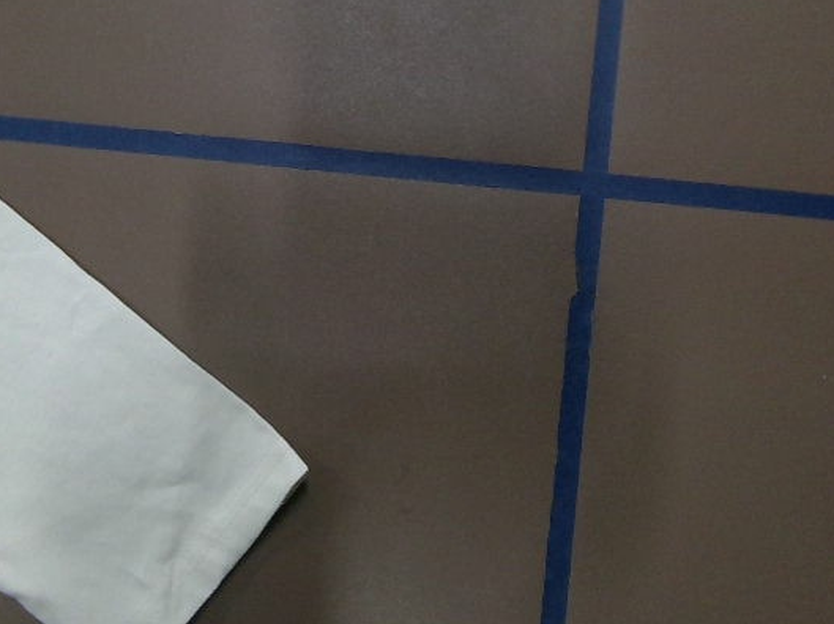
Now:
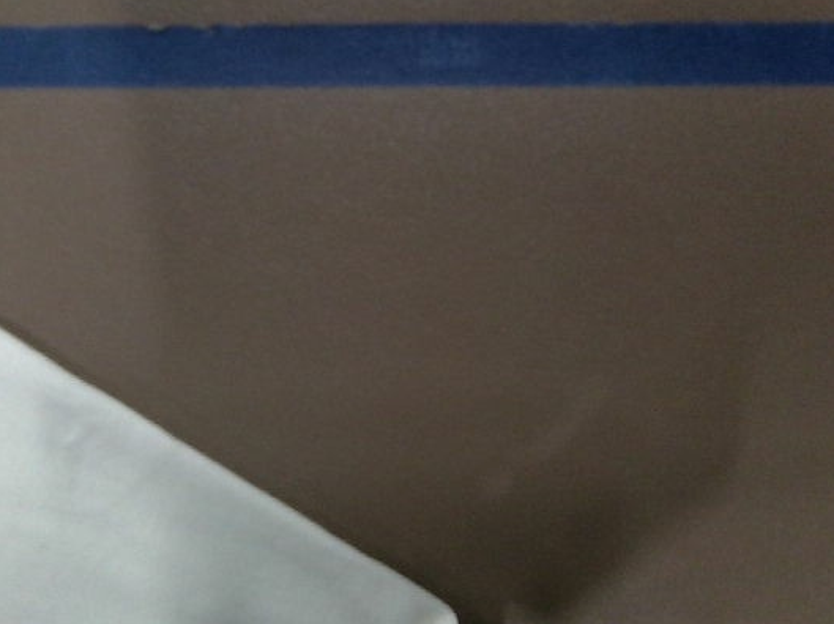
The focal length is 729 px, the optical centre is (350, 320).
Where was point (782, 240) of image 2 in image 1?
[437, 247]
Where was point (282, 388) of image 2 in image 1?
[209, 295]
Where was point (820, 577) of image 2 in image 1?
[463, 419]
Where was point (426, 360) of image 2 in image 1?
[277, 288]
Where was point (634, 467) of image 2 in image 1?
[372, 350]
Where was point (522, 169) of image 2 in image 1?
[325, 206]
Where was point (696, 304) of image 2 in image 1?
[400, 273]
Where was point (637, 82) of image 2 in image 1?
[375, 175]
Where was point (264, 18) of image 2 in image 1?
[222, 134]
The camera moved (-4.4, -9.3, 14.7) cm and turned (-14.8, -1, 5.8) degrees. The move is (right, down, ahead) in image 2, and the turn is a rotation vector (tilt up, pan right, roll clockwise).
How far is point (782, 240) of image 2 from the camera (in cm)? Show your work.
Match in image 1: (437, 247)
Lens distortion: small
Without the rotation = (437, 247) rotated by (14.8, 1, -5.8) degrees = (438, 37)
Shift in x = 438 - 782 = -344 px
Pixels from centre = 438 - 350 = 88 px
Depth = (focal length · move right - pixels from centre · move ahead) / shift = (729 · (-4.4) - 88 · 14.7) / (-344) = (-3207.6 - 1293.6) / (-344) = -4501.2 / (-344) = 13.1 cm
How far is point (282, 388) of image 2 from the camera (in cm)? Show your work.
Match in image 1: (209, 295)
Lens distortion: small
Without the rotation = (209, 295) rotated by (14.8, 1, -5.8) degrees = (205, 116)
Shift in y = 116 - 388 = -272 px
Pixels from centre = 116 - 320 = -204 px
Depth = (focal length · move down - pixels from centre · move ahead) / shift = (729 · (-9.3) - (-204) · 14.7) / (-272) = (-6779.7 - (-2998.8)) / (-272) = -3780.9 / (-272) = 13.9 cm
